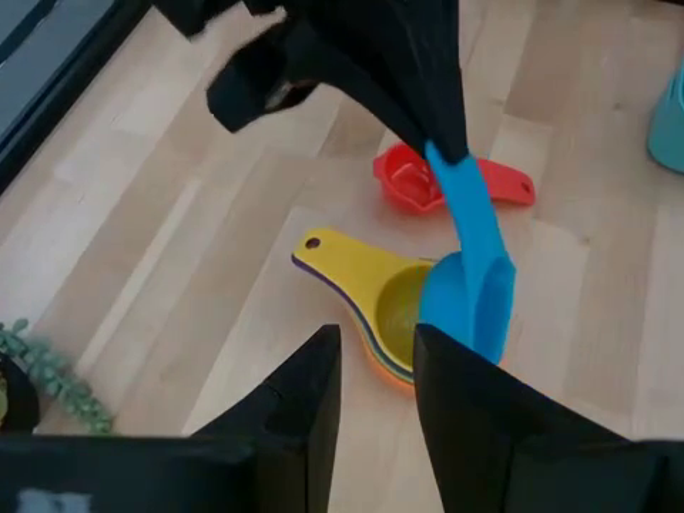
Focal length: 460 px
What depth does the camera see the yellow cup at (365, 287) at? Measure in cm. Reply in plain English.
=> In this image, the depth of the yellow cup at (365, 287) is roughly 28.4 cm.
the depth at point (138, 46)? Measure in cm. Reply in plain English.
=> The z-distance from the camera to point (138, 46) is 46.4 cm.
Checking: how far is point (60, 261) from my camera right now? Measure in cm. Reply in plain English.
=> Point (60, 261) appears at a camera distance of 36.3 cm.
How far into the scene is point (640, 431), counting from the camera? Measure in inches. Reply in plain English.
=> In camera coordinates, point (640, 431) has a depth of 12.2 in.
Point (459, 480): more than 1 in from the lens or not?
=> yes
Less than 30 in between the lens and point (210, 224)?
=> yes
